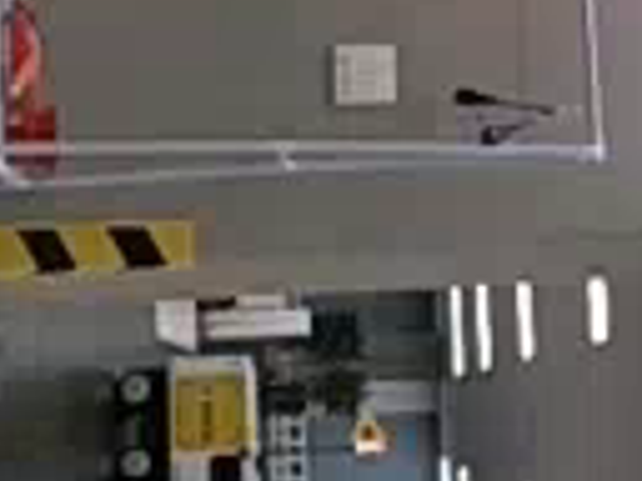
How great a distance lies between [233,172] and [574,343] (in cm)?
541.1

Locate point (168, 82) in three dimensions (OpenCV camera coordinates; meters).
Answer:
(-0.323, -0.326, 2.281)

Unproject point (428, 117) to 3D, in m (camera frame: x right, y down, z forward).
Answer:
(0.212, -0.245, 2.259)

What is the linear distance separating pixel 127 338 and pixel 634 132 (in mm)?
3942

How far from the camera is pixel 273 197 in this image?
2243 millimetres

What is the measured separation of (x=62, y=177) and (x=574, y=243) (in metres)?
1.063

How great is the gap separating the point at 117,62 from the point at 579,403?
551.1cm

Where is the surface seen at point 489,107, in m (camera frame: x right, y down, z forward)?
(0.331, -0.263, 2.250)

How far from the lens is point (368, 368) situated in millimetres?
8352

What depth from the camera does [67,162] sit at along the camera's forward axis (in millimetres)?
2238

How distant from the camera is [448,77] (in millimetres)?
2272

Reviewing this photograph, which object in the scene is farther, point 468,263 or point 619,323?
point 619,323

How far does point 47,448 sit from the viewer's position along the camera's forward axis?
400.9cm

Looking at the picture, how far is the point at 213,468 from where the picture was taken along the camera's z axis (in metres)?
5.347

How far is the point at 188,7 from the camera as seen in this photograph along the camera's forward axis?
2.308m

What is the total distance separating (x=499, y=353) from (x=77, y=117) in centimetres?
607.3

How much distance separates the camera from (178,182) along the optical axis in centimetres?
224.8

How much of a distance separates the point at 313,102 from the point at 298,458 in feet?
20.577

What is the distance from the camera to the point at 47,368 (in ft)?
13.406
